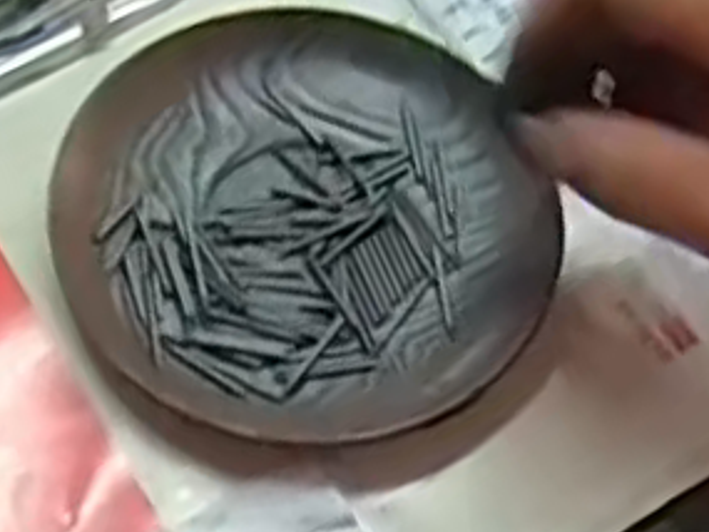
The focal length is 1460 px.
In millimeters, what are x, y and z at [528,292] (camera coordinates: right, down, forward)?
(40, 6, 342)

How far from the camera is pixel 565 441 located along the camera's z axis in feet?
1.116

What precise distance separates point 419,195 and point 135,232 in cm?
7.0

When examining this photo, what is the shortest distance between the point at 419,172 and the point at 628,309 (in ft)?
0.200

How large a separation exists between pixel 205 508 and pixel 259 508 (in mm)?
13

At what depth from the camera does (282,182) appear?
36.3cm

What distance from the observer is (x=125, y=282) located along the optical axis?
340 millimetres

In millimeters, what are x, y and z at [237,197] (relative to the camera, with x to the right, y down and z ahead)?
(-29, -17, 359)

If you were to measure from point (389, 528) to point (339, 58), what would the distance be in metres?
0.125

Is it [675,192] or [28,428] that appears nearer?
[675,192]

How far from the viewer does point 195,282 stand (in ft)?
1.126

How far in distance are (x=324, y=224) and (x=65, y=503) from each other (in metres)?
0.093

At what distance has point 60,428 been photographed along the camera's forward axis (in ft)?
1.081

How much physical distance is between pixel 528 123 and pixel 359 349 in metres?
0.069

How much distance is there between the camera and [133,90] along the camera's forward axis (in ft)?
1.195

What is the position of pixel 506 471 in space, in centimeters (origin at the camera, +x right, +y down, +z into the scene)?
(3.5, 4.7, 33.4)

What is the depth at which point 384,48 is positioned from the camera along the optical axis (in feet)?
1.249

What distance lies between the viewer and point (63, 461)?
1.068ft

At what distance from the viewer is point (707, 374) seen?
1.149ft
